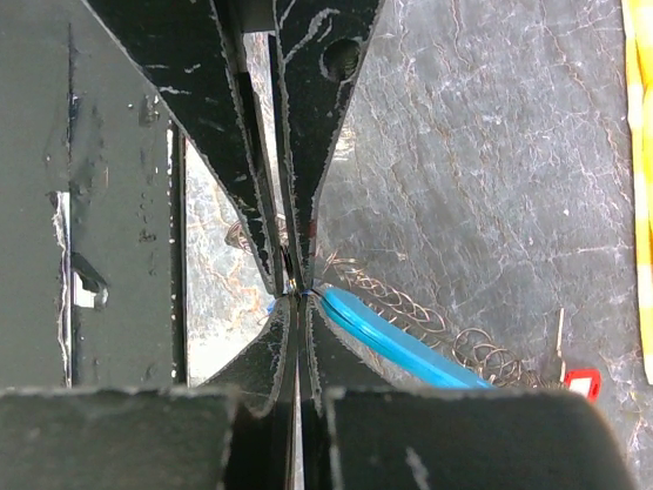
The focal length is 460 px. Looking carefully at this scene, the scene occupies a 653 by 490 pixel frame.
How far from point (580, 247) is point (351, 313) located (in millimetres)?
187

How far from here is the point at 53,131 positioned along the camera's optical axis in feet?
0.858

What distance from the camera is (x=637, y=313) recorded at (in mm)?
262

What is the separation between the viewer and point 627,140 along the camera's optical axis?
0.869ft

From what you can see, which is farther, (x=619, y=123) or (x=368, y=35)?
(x=619, y=123)

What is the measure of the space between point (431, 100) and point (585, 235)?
11.5 centimetres

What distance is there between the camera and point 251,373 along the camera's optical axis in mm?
86

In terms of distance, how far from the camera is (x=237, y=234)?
263 mm

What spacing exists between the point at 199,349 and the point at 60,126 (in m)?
0.155

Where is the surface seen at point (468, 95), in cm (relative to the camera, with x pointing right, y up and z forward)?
(8.1, 8.5, 26.6)

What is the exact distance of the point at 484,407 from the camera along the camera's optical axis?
34 mm

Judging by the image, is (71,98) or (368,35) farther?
(71,98)

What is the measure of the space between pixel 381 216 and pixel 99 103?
0.584 feet

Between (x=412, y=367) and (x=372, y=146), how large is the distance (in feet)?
0.535

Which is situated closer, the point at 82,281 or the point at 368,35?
the point at 368,35

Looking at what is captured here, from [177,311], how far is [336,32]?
0.708 ft

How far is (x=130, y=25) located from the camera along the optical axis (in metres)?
0.071

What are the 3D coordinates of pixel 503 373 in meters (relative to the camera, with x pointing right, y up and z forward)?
(0.098, -0.071, 0.260)

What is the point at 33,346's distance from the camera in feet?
0.842

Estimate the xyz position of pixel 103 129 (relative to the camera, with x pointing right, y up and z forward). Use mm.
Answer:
(-131, 68, 263)

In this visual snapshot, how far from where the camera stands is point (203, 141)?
9.6 cm
